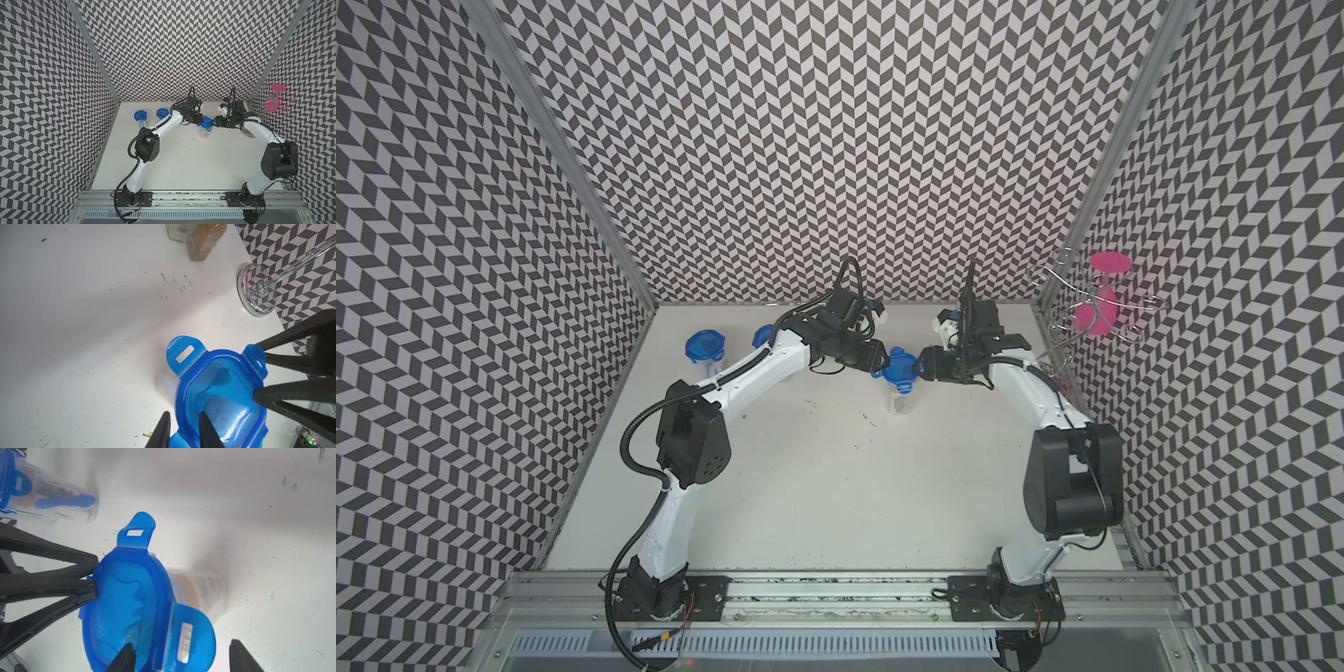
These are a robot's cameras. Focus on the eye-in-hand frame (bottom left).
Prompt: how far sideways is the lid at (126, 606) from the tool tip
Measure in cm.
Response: 3.3cm to the left.

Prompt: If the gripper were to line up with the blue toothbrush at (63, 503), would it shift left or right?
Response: Left.

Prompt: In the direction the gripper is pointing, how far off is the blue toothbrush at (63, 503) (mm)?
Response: About 250mm.

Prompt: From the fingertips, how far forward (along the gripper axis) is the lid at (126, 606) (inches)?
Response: About 1.1in.

